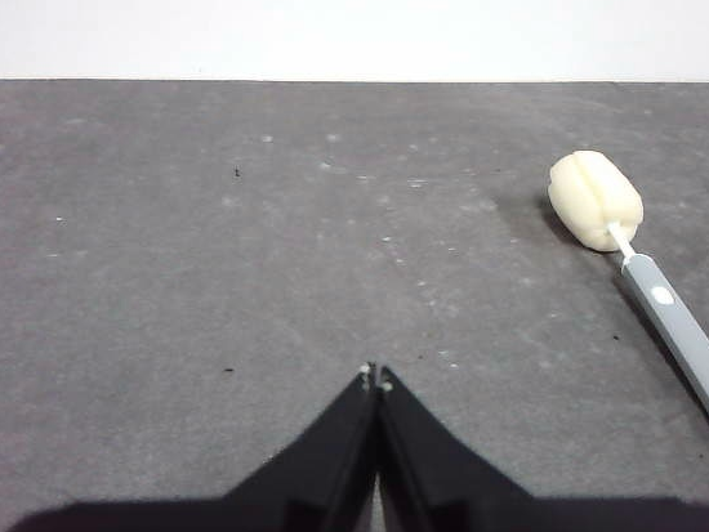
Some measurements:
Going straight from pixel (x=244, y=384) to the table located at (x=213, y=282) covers 3.7 in.
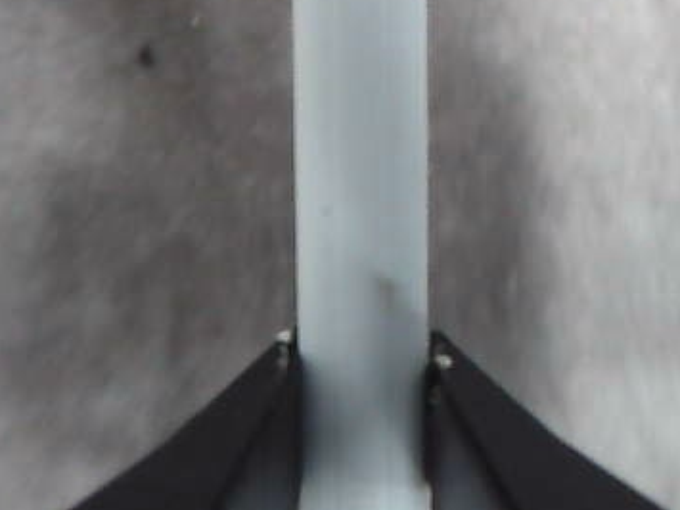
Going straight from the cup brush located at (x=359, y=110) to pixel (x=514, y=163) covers 2.4 in.
